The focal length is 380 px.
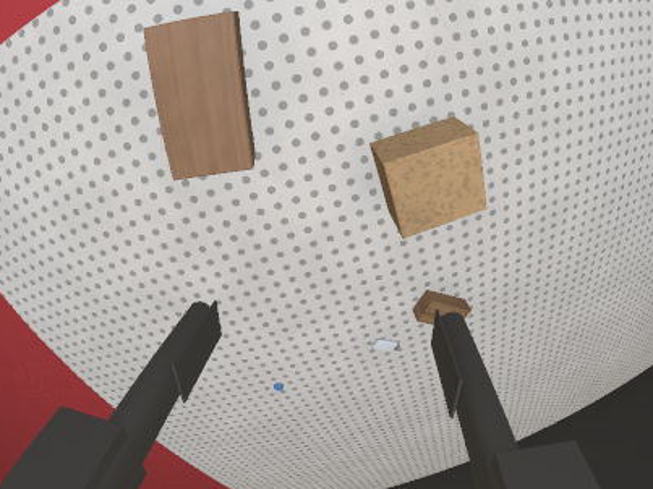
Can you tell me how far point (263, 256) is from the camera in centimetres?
30.4

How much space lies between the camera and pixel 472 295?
366 millimetres

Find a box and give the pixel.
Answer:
[431,175]

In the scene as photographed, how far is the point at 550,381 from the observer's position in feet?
1.73

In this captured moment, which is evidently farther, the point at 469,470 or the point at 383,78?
the point at 469,470

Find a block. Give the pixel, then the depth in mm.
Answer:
(201, 94), 198 mm

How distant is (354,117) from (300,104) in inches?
1.48

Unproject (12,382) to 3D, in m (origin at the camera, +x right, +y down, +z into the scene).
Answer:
(-1.617, 0.723, 1.398)

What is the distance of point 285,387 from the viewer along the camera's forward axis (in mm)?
412

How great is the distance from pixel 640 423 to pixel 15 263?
3.538 feet

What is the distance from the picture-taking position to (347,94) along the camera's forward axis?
0.24 metres

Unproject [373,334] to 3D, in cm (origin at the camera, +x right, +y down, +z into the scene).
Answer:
(4.7, 9.1, 37.7)

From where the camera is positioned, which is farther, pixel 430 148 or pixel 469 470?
pixel 469 470

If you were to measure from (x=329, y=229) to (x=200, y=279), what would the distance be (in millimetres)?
118

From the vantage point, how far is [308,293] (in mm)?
333

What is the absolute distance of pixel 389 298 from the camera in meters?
0.35

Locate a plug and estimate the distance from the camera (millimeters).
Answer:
(384, 345), 381 millimeters

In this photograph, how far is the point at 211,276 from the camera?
309 millimetres

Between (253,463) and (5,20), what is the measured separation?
3.861 ft
